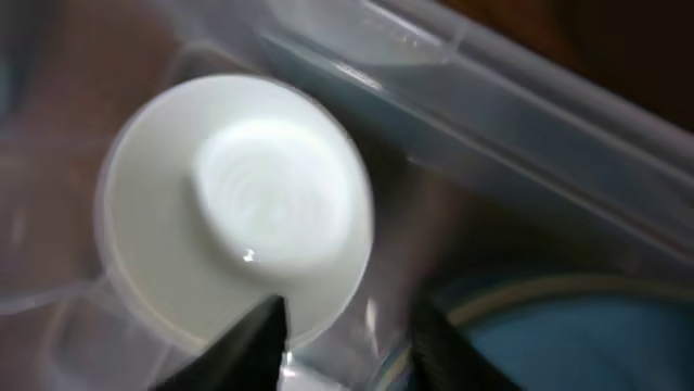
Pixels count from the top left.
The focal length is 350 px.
- Tool tip moves 4 cm along its heading. Still short of the white bowl @ (175, 242) afterwards? Reply YES or NO.
- YES
- Align with the white bowl @ (175, 242): left or right?
- left
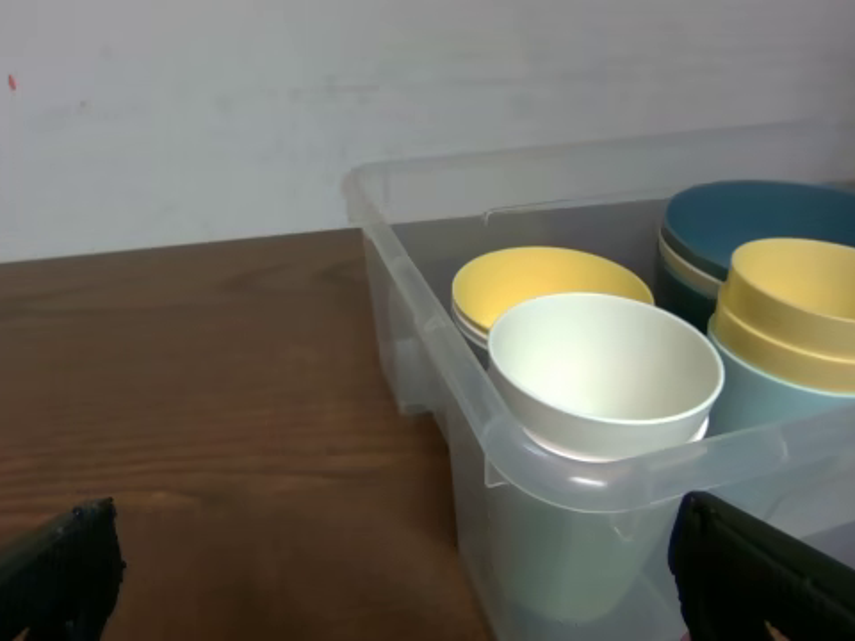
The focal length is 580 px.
- Tool tip moves 20 cm along its heading. Still short of the dark blue bowl @ (725, 214) afterwards? Reply YES or NO.
- YES
- Align with the container @ (836, 474): left or right?
- right
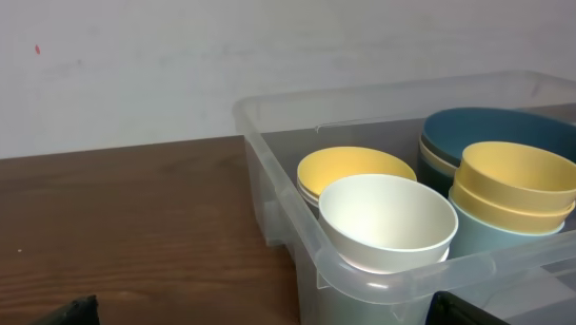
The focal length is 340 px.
- Tool tip moves 3 cm along its heading. Still short of the container @ (491, 281) afterwards? Reply YES or NO.
- YES
- Align with the dark blue bowl @ (458, 127): left or right?
- right
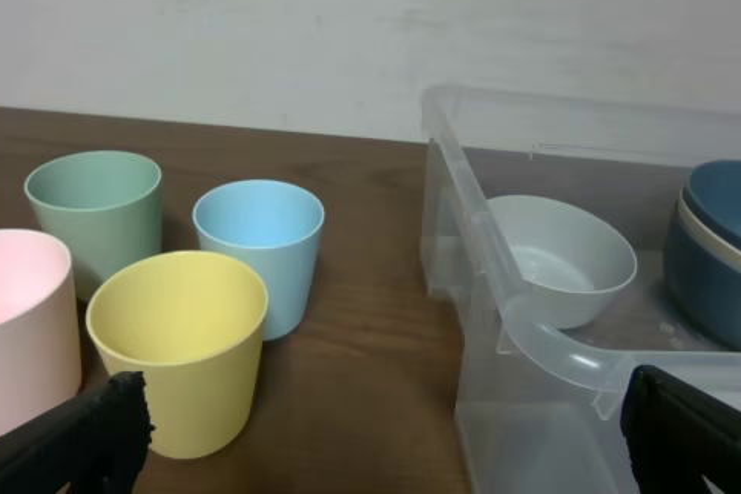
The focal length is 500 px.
- Tool tip moves 23 cm along its heading. Still short of the container @ (599, 155) afterwards? Reply YES or NO.
- YES
- Align with the white bowl @ (573, 253): left or right?
- right
